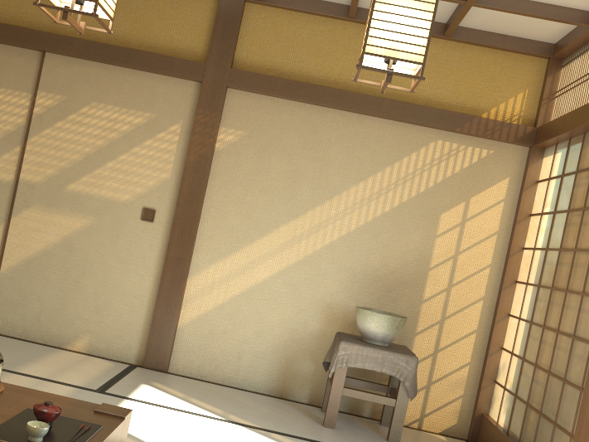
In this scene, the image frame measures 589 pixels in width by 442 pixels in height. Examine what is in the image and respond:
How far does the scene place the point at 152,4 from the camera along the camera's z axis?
223 inches

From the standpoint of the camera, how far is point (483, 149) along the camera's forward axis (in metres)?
5.61

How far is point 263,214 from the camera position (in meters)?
5.61

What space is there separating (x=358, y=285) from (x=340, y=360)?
32.5 inches

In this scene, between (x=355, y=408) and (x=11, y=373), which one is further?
(x=355, y=408)

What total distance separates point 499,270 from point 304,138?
177 cm

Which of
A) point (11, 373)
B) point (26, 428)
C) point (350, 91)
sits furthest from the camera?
point (350, 91)

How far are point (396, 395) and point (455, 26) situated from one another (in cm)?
261

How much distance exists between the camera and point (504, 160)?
5609 mm

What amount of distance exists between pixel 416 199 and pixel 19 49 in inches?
130

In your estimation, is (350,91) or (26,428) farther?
(350,91)

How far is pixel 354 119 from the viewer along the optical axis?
5.62 metres

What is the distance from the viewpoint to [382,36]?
257cm

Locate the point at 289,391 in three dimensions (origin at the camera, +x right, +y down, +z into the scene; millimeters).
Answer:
(-39, 1292, 5571)

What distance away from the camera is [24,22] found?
18.6 ft

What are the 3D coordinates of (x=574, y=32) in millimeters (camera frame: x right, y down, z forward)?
(1898, -1277, 5148)

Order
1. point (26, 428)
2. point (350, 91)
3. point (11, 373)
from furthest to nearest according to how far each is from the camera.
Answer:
1. point (350, 91)
2. point (11, 373)
3. point (26, 428)

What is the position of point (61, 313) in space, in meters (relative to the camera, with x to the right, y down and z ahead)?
(-1.81, 0.72, 5.61)

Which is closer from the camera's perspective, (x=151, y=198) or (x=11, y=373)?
(x=11, y=373)

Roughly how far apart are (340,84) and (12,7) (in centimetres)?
263

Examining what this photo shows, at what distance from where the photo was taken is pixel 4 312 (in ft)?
18.4

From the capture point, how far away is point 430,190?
18.4 feet

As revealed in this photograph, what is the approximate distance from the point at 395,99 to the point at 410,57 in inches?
122
